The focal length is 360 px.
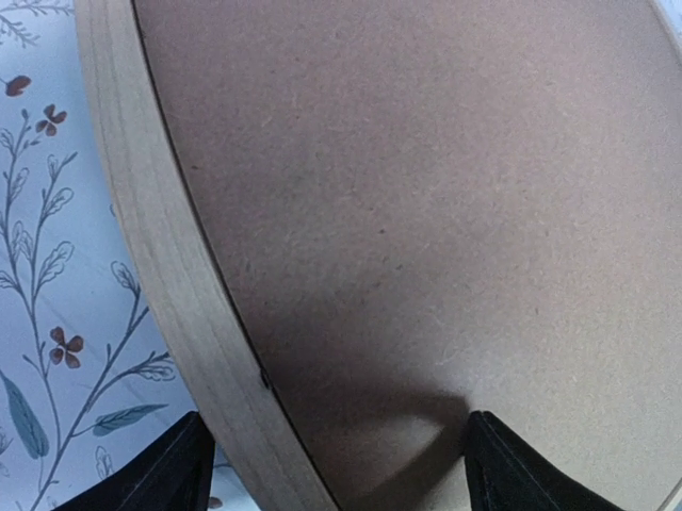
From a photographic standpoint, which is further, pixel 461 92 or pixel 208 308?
pixel 461 92

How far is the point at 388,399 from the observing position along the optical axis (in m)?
0.09

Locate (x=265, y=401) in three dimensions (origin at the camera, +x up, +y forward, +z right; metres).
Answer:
(-0.035, 0.078, -0.017)

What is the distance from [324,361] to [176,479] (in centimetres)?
4.8

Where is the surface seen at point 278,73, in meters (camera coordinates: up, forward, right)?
(0.047, 0.088, -0.016)

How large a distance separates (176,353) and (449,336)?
0.229 ft

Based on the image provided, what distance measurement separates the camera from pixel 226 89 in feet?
0.28

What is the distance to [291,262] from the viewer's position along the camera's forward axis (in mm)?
86

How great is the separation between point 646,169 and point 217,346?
183 millimetres

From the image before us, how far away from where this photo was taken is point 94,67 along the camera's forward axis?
0.07 metres

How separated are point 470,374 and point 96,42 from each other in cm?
14.1

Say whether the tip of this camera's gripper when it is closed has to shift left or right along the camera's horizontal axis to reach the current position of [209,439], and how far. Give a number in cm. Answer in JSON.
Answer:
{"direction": "left", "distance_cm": 3.7}

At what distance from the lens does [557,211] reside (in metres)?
0.10

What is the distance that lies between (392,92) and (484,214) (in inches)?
1.71

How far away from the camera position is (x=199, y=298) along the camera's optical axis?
77 millimetres

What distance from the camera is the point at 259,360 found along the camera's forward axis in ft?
0.27

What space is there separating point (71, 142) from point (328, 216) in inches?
3.49

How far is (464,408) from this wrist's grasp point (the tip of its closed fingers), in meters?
0.04

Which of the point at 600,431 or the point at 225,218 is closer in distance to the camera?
the point at 225,218

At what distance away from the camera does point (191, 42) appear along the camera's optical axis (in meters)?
0.08

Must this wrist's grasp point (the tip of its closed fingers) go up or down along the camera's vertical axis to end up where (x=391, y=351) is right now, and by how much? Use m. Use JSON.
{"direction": "up", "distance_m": 0.026}

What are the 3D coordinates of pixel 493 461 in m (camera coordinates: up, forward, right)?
(-0.051, 0.073, 0.038)

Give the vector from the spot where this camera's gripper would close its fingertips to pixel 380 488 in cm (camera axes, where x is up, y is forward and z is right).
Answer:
(-1.6, -0.6, 1.2)

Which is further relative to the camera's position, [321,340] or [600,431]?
[600,431]

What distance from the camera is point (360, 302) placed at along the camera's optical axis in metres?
0.09
